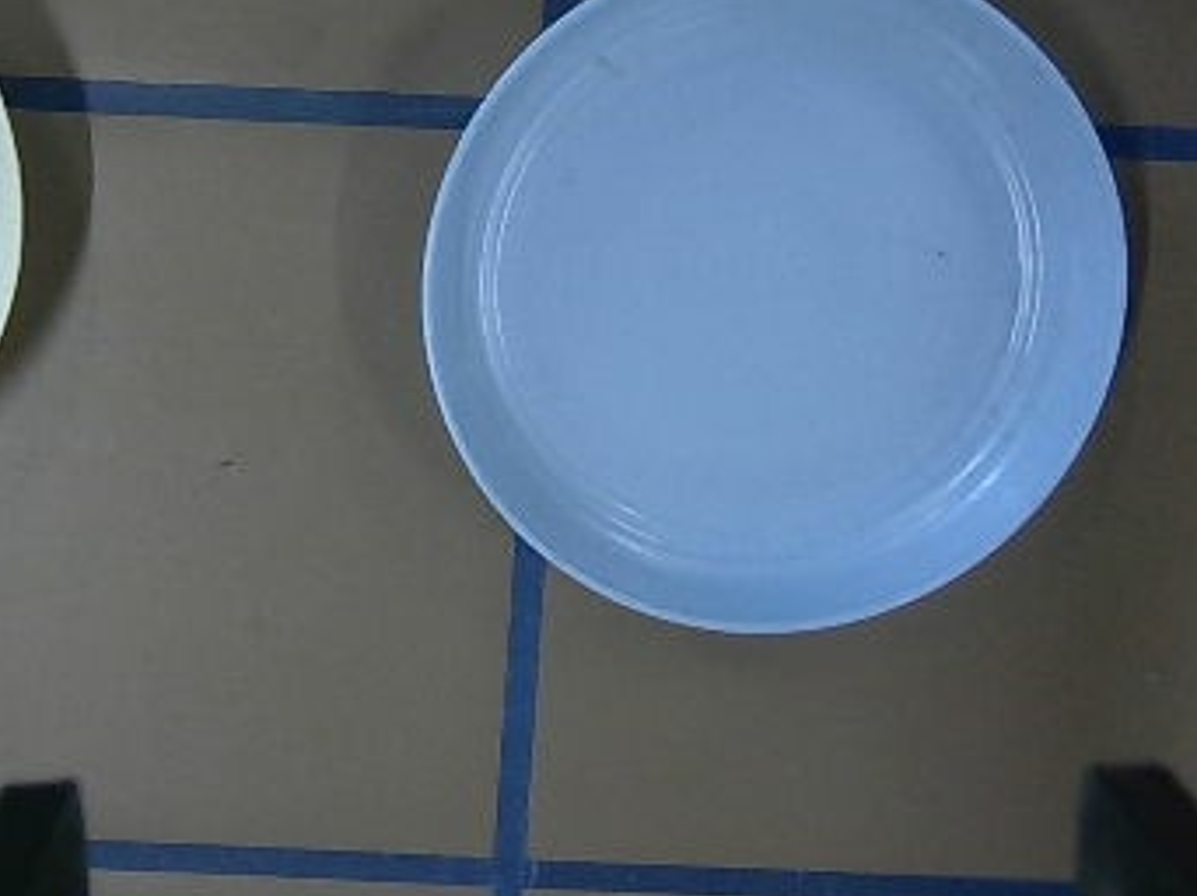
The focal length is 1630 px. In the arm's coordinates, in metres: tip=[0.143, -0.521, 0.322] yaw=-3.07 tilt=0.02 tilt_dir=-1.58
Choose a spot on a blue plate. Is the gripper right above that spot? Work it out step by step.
Blue plate: at (778, 278)
Where the gripper would land: (494, 322)
Offset right in the picture: about 0.085 m
Offset up in the picture: about 0.011 m
Picture right, in the arm's axes = (cos(yaw), sin(yaw)) = (cos(-3.07), sin(-3.07)) = (-0.997, -0.072)
Picture up, in the arm's axes = (-sin(yaw), cos(yaw)) = (0.072, -0.997)
Move = offset right * picture right + offset up * picture up = 0.085 * (-0.997, -0.072) + 0.011 * (0.072, -0.997) = (-0.084, -0.017) m
Target = tip + move = (0.143, -0.521) + (-0.084, -0.017) = (0.059, -0.538) m
Length of the move = sqrt((-0.084)^2 + (-0.017)^2) = 0.086 m
Lined up (within 0.02 m)? 0.086 >= 0.02, so no
